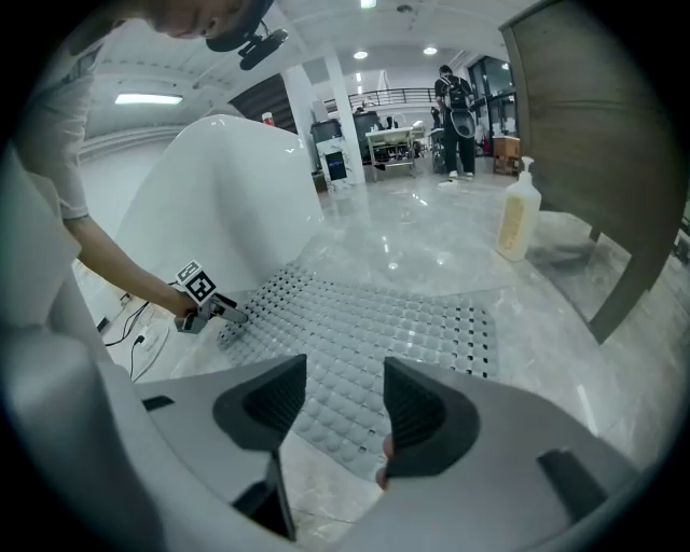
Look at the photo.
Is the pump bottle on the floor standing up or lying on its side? The pump bottle is standing upright.
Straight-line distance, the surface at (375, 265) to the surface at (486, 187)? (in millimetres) 1808 mm
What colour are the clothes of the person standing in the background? The person in the background is wearing black.
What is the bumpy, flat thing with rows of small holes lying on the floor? It is a bumpy mat, like the non-slip kind used in a bath.
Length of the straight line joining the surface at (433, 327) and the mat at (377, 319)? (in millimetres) 118 mm
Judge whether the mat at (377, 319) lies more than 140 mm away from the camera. yes
